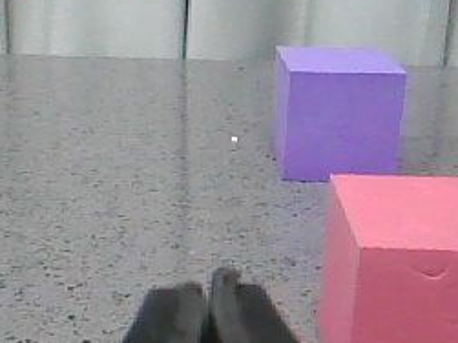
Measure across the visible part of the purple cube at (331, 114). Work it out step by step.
Actual size ≈ 6.4 cm
Endpoints: (276, 114), (400, 114)
Size in the image = 400 − 276 = 124 px
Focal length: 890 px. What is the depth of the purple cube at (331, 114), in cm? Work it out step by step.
Depth = focal length × actual size / size in the image = 890 × 6.4 / 124 = 45.9 cm
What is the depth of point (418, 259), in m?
0.259
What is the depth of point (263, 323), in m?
0.106
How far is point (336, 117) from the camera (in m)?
0.462
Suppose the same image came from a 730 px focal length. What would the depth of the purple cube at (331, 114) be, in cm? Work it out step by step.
Depth = focal length × actual size / size in the image = 730 × 6.4 / 124 = 37.7 cm
